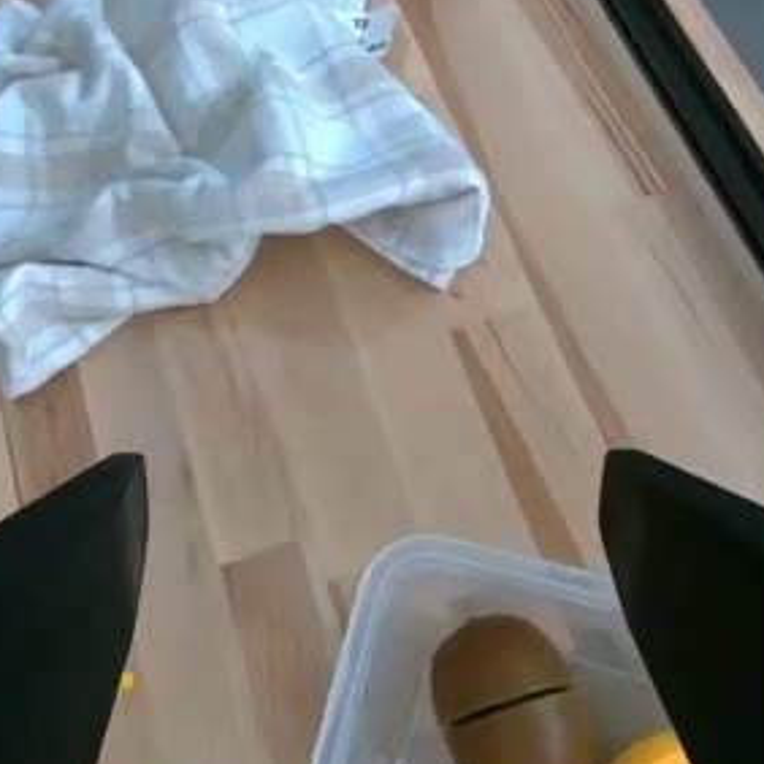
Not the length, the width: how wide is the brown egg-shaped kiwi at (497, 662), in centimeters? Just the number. 3
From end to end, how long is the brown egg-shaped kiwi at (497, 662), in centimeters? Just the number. 5
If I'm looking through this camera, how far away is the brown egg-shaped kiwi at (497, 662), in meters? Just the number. 0.31
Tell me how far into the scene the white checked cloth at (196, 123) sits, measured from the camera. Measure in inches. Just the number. 17
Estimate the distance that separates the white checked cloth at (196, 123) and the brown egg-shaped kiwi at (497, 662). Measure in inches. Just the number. 11
